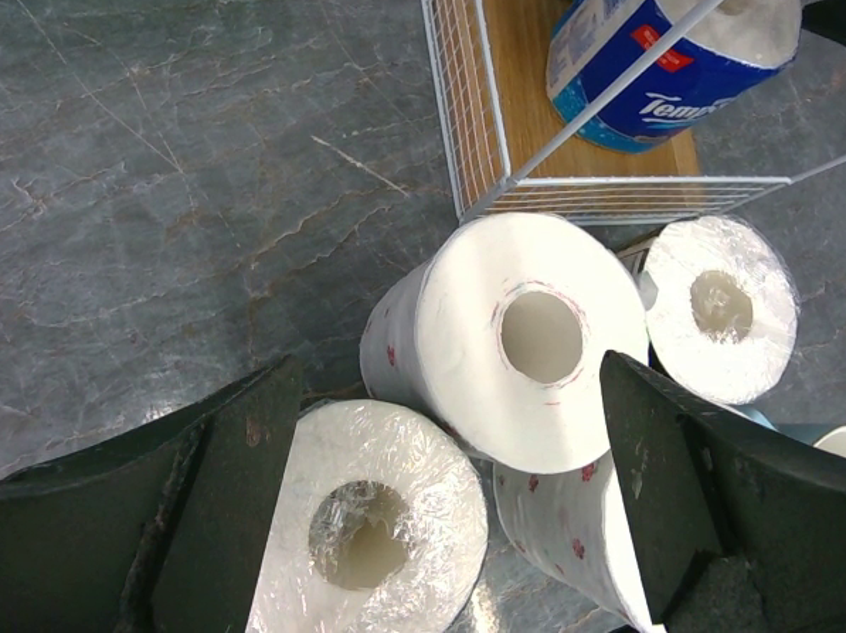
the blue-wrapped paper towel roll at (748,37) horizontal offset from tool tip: right: 16 centimetres
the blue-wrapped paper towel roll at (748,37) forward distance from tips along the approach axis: 21 centimetres
